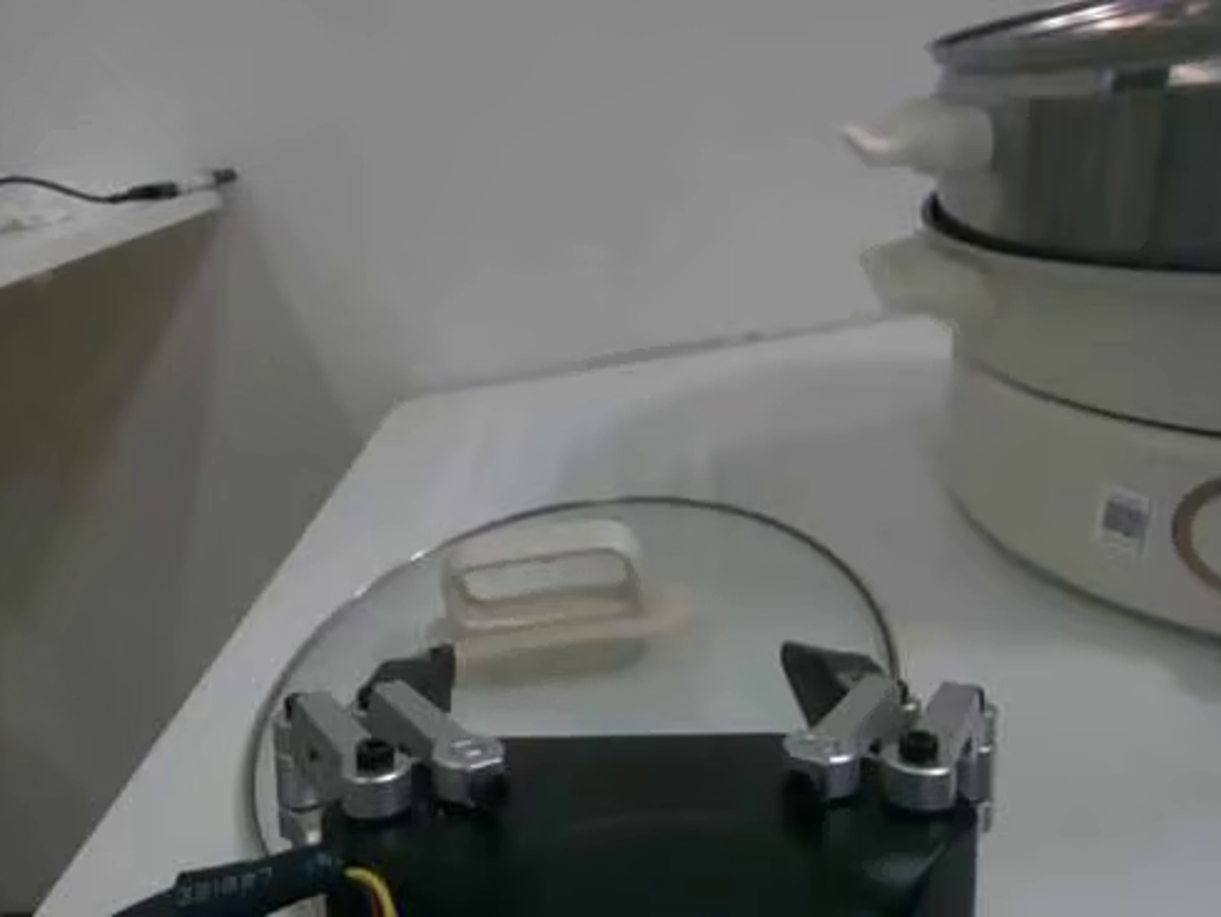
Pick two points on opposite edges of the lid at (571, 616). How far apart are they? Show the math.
Physical size ≈ 28.1 cm
Opposite edges: (328, 621), (879, 611)
Apparent size = √((879 − 328)² + (621 − 611)²) = 551 px
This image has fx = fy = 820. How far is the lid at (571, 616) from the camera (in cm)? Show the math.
Depth = focal length × physical size ÷ apparent size = 820 × 28.1 ÷ 551 = 41.8 cm
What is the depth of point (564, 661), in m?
0.378
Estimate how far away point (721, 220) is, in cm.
66.7
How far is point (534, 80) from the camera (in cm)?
63.3
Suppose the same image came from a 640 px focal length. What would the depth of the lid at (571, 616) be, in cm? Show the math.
Depth = focal length × physical size ÷ apparent size = 640 × 28.1 ÷ 551 = 32.6 cm
